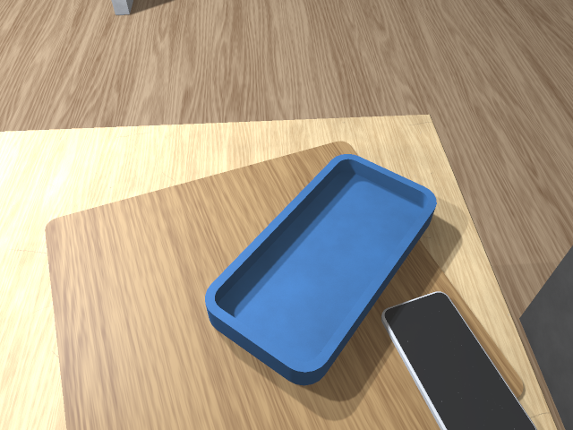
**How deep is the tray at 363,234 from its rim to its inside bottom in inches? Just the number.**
0.7

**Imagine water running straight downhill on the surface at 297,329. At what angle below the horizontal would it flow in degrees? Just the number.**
0

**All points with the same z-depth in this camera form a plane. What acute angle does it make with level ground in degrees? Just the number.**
41

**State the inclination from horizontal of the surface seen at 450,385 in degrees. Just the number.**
0

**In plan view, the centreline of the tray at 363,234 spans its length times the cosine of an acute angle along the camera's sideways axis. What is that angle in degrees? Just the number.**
54

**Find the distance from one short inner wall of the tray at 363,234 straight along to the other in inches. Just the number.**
9.0

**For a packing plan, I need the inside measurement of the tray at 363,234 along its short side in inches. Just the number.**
4.2

